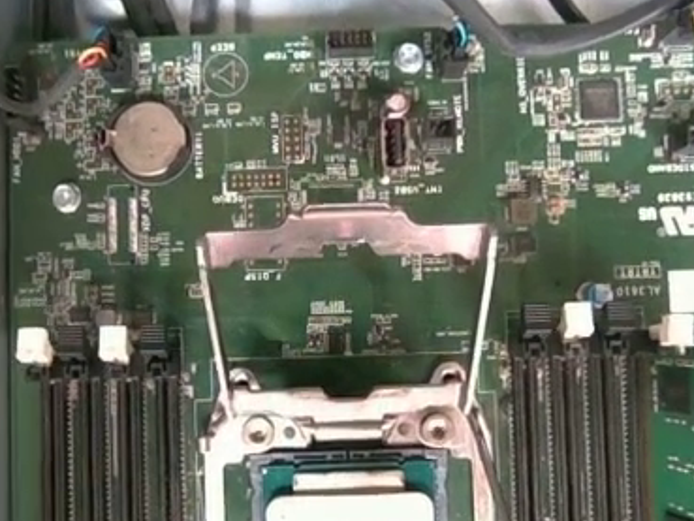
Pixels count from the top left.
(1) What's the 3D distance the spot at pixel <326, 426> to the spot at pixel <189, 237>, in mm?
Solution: 62 millimeters
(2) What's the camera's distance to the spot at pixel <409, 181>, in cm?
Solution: 20.4 centimeters
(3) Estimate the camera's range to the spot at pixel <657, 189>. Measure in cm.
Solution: 20.5 centimeters
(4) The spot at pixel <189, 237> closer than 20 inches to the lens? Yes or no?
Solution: yes
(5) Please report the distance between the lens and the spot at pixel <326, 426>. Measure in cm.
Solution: 19.0 centimeters
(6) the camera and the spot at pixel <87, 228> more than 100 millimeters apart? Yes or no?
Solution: yes
